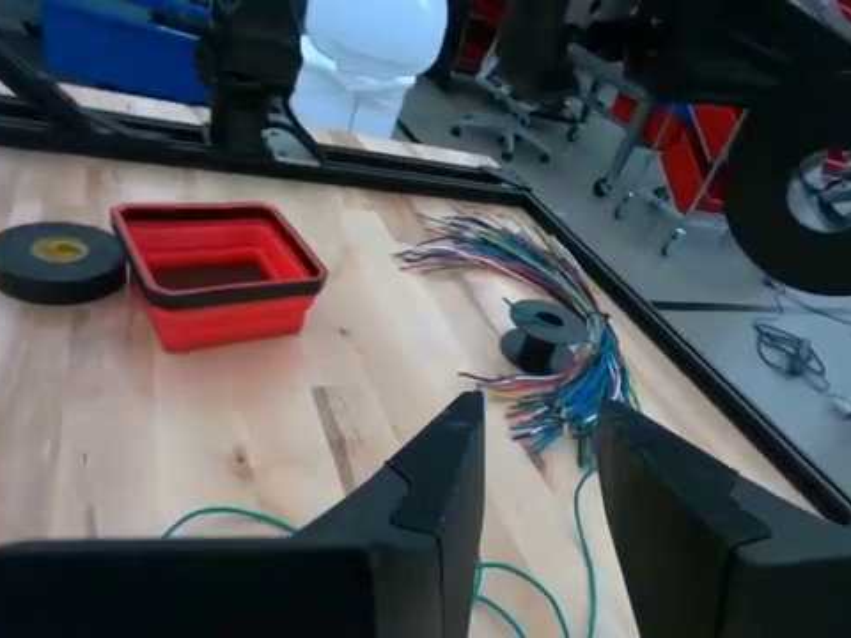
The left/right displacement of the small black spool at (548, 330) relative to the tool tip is 3.6 cm right.
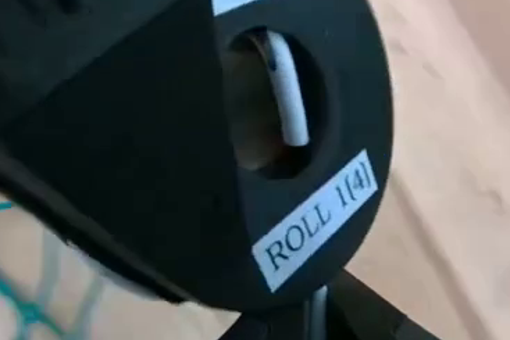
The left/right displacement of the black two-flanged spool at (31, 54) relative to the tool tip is 2.9 cm left.
